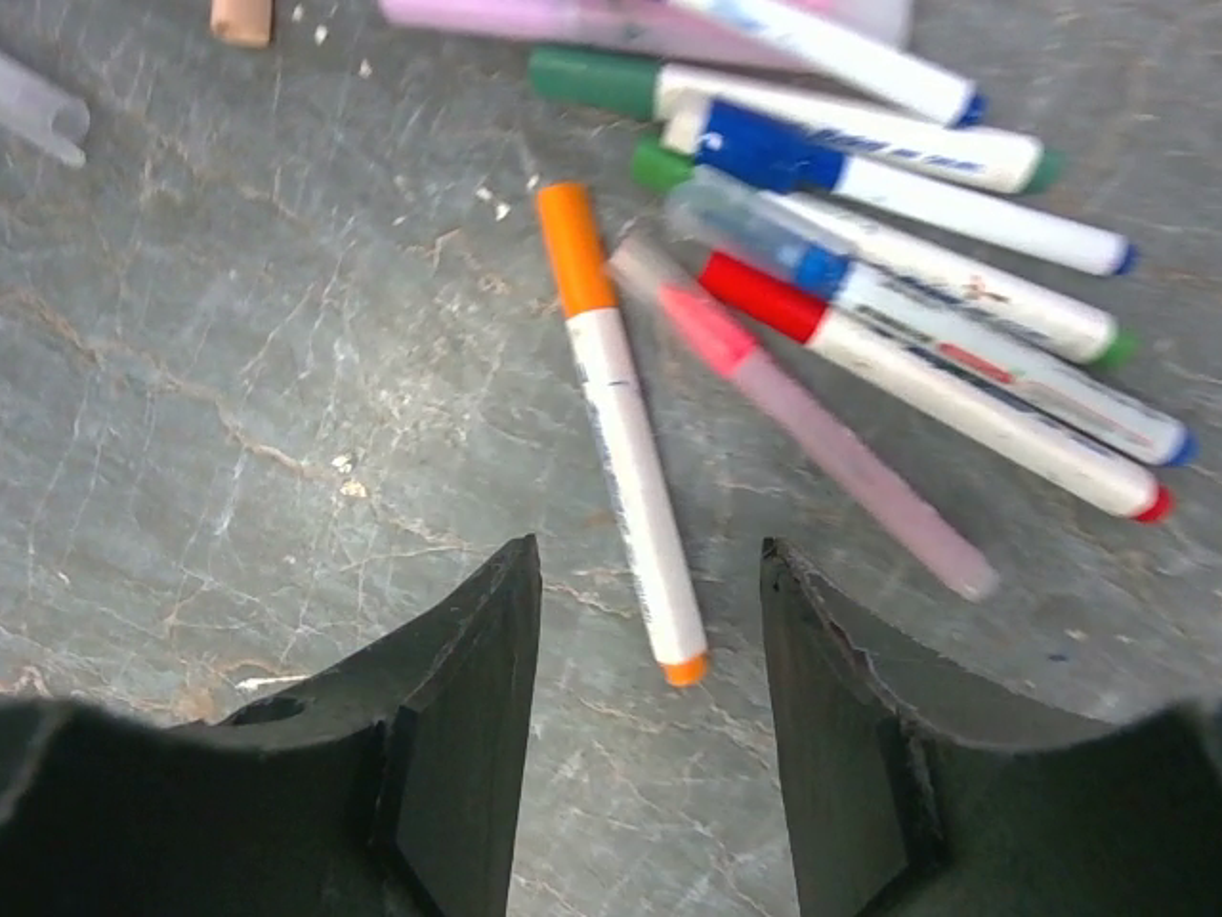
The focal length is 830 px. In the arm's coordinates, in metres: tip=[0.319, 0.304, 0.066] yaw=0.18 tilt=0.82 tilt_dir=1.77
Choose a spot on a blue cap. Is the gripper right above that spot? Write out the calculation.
Blue cap: at (757, 148)
Where the gripper would land: (658, 516)
Gap right in the picture ~ 0.022 m
Gap up in the picture ~ 0.083 m
Picture right, in the arm's axes = (cos(yaw), sin(yaw)) = (cos(0.18), sin(0.18)) = (0.984, 0.179)
Picture up, in the arm's axes = (-sin(yaw), cos(yaw)) = (-0.179, 0.984)
Move = gap right * picture right + gap up * picture up = 0.022 * (0.984, 0.179) + 0.083 * (-0.179, 0.984) = (0.007, 0.086) m
Goal = tip + move = (0.319, 0.304) + (0.007, 0.086) = (0.326, 0.390) m
Length of the move = sqrt(0.007**2 + 0.086**2) = 0.086 m
Lined up (within 0.02 m)? 0.086 >= 0.02, so no
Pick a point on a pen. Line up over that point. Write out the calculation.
Pen: at (650, 277)
Where the gripper would land: (658, 516)
Gap right in the picture ~ -0.002 m
Gap up in the picture ~ 0.057 m
Picture right, in the arm's axes = (cos(yaw), sin(yaw)) = (cos(0.18), sin(0.18)) = (0.984, 0.179)
Picture up, in the arm's axes = (-sin(yaw), cos(yaw)) = (-0.179, 0.984)
Move = gap right * picture right + gap up * picture up = -0.002 * (0.984, 0.179) + 0.057 * (-0.179, 0.984) = (-0.012, 0.056) m
Goal = tip + move = (0.319, 0.304) + (-0.012, 0.056) = (0.307, 0.360) m
Length of the move = sqrt((-0.012)**2 + 0.056**2) = 0.057 m
Lined up before moving (within 0.02 m)? 0.057 >= 0.02, so no
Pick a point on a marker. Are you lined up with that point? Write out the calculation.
Marker: at (594, 323)
Where the gripper would land: (658, 516)
Gap right in the picture ~ -0.015 m
Gap up in the picture ~ 0.046 m
Picture right, in the arm's axes = (cos(yaw), sin(yaw)) = (cos(0.18), sin(0.18)) = (0.984, 0.179)
Picture up, in the arm's axes = (-sin(yaw), cos(yaw)) = (-0.179, 0.984)
Move = gap right * picture right + gap up * picture up = -0.015 * (0.984, 0.179) + 0.046 * (-0.179, 0.984) = (-0.023, 0.043) m
Goal = tip + move = (0.319, 0.304) + (-0.023, 0.043) = (0.296, 0.347) m
Length of the move = sqrt((-0.023)**2 + 0.043**2) = 0.049 m
Lined up (within 0.02 m)? 0.049 >= 0.02, so no
